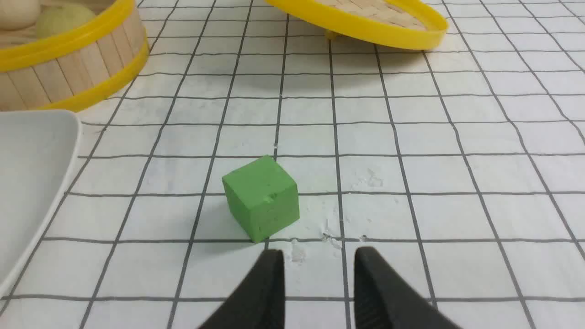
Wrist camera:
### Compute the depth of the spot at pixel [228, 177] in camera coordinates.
Depth: 25.2 cm.

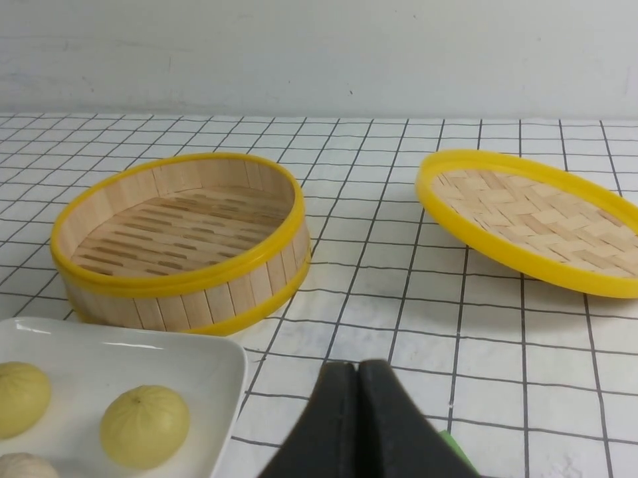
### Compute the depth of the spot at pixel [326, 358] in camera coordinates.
Depth: 46.2 cm.

